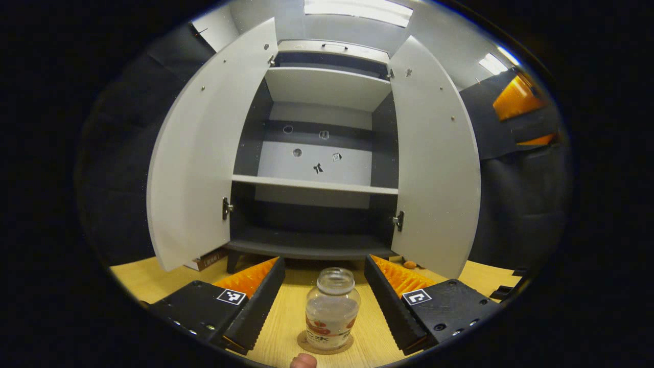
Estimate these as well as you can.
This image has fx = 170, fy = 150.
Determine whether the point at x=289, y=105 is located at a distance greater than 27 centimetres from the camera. yes
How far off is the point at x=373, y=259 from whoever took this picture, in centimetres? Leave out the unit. 13.6
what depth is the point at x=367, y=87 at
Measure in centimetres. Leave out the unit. 50.3
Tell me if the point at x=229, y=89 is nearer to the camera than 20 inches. yes
